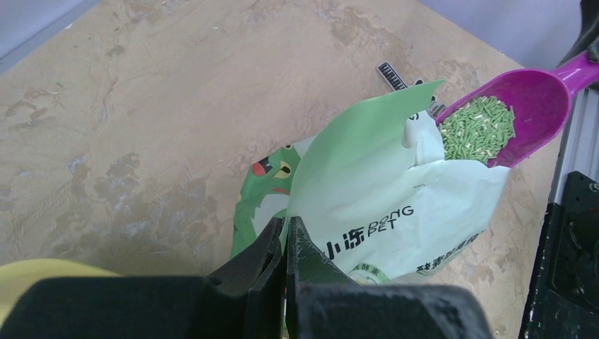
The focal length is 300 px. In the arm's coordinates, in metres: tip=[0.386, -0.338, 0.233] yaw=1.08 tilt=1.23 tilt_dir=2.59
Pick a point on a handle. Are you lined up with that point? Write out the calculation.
Handle: pixel (577, 72)
Going straight down, the gripper lands at: (262, 266)
Error right in the image ~ 0.202 m
Error up in the image ~ 0.114 m
Image right, in the arm's axes = (cos(yaw), sin(yaw)) = (cos(1.08), sin(1.08)) = (0.471, 0.882)
Image up, in the arm's axes = (-sin(yaw), cos(yaw)) = (-0.882, 0.471)
Move = error right * image right + error up * image up = 0.202 * (0.471, 0.882) + 0.114 * (-0.882, 0.471) = (-0.005, 0.232) m
Goal = tip + move = (0.386, -0.338) + (-0.005, 0.232) = (0.381, -0.106) m
Length of the move = sqrt((-0.005)**2 + 0.232**2) = 0.232 m
Lined up (within 0.02 m)? 0.232 >= 0.02, so no
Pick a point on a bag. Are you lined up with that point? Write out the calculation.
Bag: pixel (393, 205)
Going straight down, the gripper lands at: (262, 266)
Error right in the image ~ 0.066 m
Error up in the image ~ 0.018 m
Image right, in the arm's axes = (cos(yaw), sin(yaw)) = (cos(1.08), sin(1.08)) = (0.471, 0.882)
Image up, in the arm's axes = (-sin(yaw), cos(yaw)) = (-0.882, 0.471)
Move = error right * image right + error up * image up = 0.066 * (0.471, 0.882) + 0.018 * (-0.882, 0.471) = (0.015, 0.067) m
Goal = tip + move = (0.386, -0.338) + (0.015, 0.067) = (0.401, -0.271) m
Length of the move = sqrt(0.015**2 + 0.067**2) = 0.069 m
Lined up (within 0.02 m)? 0.069 >= 0.02, so no
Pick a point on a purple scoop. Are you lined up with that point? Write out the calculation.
Purple scoop: pixel (537, 91)
Going straight down, the gripper lands at: (262, 266)
Error right in the image ~ 0.179 m
Error up in the image ~ 0.104 m
Image right, in the arm's axes = (cos(yaw), sin(yaw)) = (cos(1.08), sin(1.08)) = (0.471, 0.882)
Image up, in the arm's axes = (-sin(yaw), cos(yaw)) = (-0.882, 0.471)
Move = error right * image right + error up * image up = 0.179 * (0.471, 0.882) + 0.104 * (-0.882, 0.471) = (-0.007, 0.207) m
Goal = tip + move = (0.386, -0.338) + (-0.007, 0.207) = (0.379, -0.131) m
Length of the move = sqrt((-0.007)**2 + 0.207**2) = 0.207 m
Lined up (within 0.02 m)? 0.207 >= 0.02, so no
